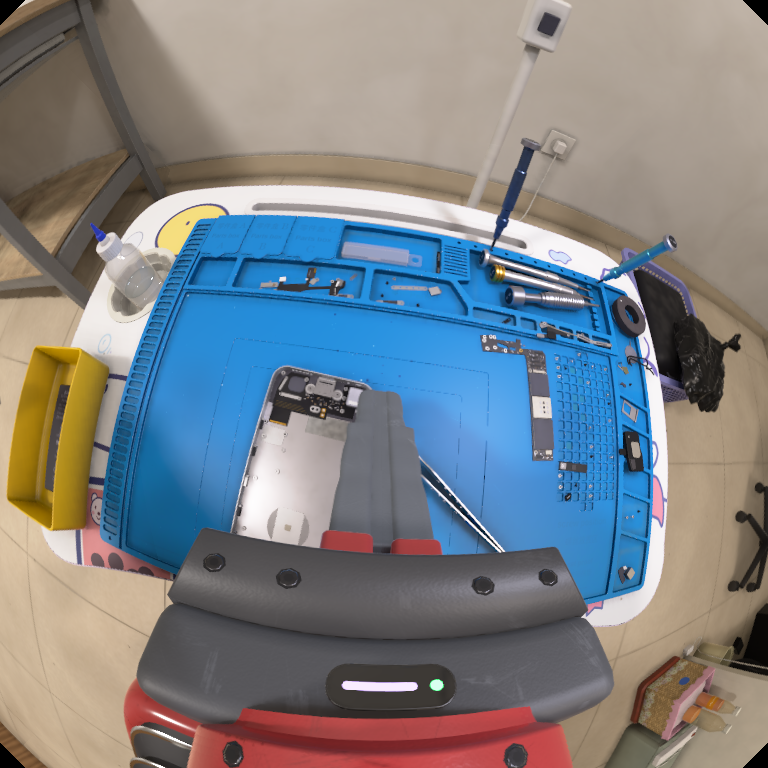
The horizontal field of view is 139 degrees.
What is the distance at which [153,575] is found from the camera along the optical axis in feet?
0.506

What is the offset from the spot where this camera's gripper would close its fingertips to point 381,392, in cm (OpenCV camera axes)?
(0.1, -0.7, -0.6)

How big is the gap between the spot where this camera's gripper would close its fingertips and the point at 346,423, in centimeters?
4.0

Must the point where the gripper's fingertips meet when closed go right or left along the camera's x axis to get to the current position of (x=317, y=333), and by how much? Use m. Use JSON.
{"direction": "left", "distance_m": 0.044}

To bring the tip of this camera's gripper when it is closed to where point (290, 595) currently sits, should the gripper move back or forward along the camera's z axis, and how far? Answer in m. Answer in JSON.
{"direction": "back", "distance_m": 0.122}

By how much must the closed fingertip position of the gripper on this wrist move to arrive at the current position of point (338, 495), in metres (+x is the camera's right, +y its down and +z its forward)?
(-0.011, 0.021, -0.081)

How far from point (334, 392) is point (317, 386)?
0.47 inches

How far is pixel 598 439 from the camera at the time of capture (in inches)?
8.33

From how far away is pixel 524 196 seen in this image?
33.25 inches

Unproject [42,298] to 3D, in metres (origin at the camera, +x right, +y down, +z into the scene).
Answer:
(-1.318, -0.330, 0.672)

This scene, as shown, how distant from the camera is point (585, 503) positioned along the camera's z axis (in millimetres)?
194

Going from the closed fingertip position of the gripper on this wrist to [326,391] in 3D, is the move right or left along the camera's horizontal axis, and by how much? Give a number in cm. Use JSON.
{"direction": "left", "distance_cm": 3.4}

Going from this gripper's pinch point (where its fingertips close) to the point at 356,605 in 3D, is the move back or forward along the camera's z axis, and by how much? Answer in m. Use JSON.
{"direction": "back", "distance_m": 0.122}

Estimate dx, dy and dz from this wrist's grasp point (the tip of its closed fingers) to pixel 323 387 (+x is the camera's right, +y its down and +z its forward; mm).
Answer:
(-36, -9, 34)

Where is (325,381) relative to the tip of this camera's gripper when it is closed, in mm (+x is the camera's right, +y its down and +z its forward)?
(-35, -13, 35)

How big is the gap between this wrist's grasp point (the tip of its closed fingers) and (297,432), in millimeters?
62

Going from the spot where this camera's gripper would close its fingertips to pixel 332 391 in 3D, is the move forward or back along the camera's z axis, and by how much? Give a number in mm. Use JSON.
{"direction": "forward", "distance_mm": 34}

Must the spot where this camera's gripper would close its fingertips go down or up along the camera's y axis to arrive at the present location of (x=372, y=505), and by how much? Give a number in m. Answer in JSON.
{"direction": "down", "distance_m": 0.023}
